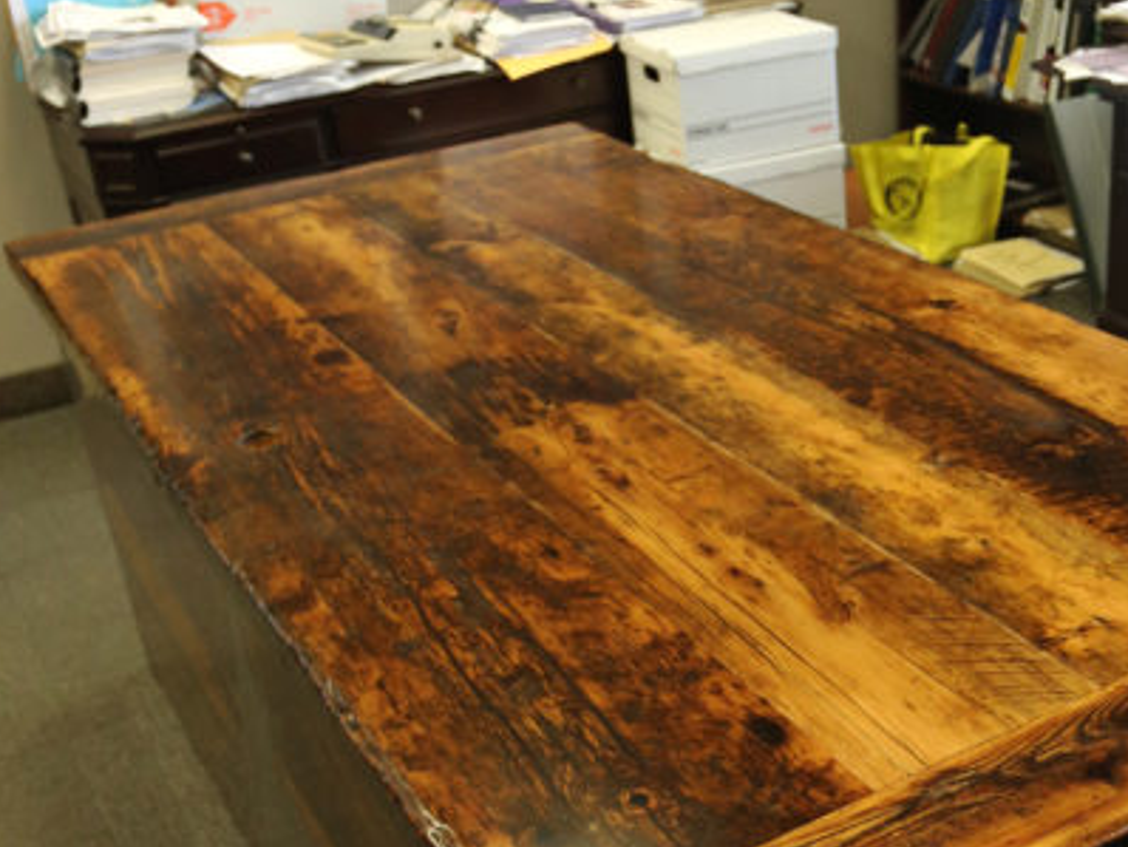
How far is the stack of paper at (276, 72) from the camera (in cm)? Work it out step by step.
Edges: (203, 75), (356, 66)
Actual span ≈ 32.9 cm
Span in the image = √((356 − 203)² + (75 − 66)²) = 153 px
Focal length ≈ 1590 px
Distance from the camera = focal length × actual span ÷ span in the image = 1590 × 32.9 ÷ 153 = 341.9 cm
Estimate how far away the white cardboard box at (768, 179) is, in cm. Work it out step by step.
Edges: (707, 177), (846, 176)
Actual span ≈ 34.4 cm
Span in the image = √((846 − 707)² + (177 − 176)²) = 139 px
Distance from the camera = focal length × actual span ÷ span in the image = 1590 × 34.4 ÷ 139 = 393.5 cm
